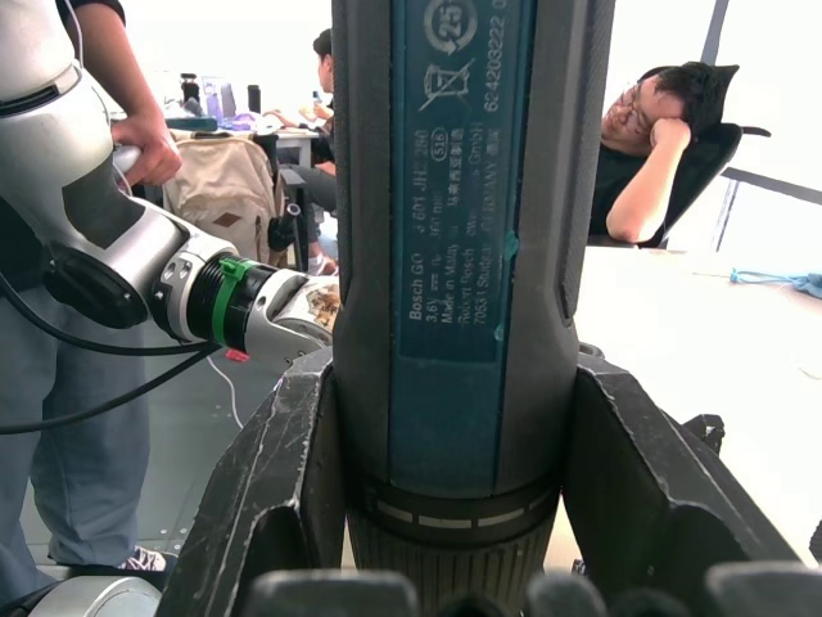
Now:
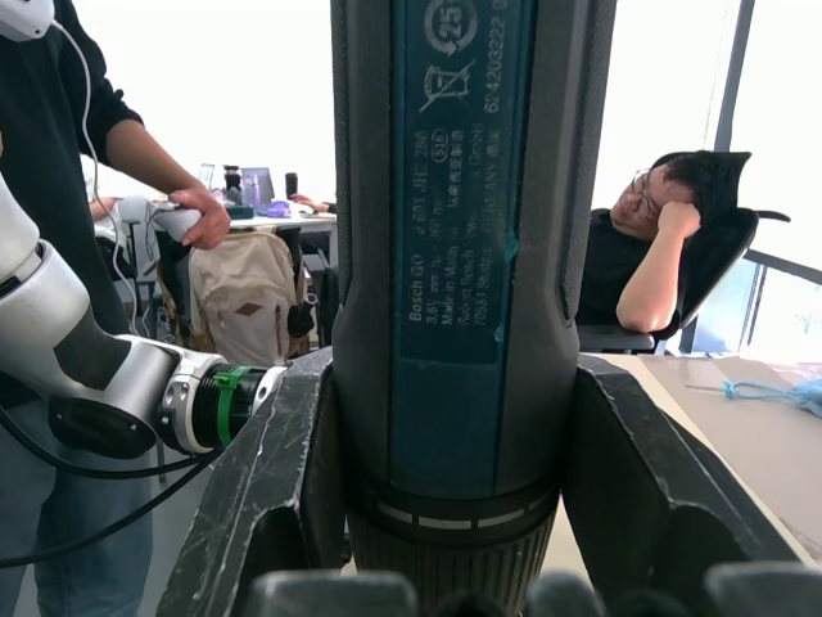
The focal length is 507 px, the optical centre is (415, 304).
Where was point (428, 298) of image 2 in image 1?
moved
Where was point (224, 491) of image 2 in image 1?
on the gripper
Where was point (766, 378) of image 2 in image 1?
[760, 270]
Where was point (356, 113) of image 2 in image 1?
on the gripper
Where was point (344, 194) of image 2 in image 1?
on the gripper
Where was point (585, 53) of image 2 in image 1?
on the gripper
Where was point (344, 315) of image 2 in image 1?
on the gripper
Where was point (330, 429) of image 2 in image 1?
on the gripper
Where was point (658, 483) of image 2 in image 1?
on the gripper
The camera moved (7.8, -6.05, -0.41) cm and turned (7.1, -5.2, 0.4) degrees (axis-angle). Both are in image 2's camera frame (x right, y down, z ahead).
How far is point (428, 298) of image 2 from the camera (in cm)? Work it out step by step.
In image 1: it moved, so can't triangulate
Depth ~ 6.4 cm
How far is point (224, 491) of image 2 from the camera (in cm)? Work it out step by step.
In image 1: it moves with the camera, so can't triangulate
Depth ~ 5.9 cm
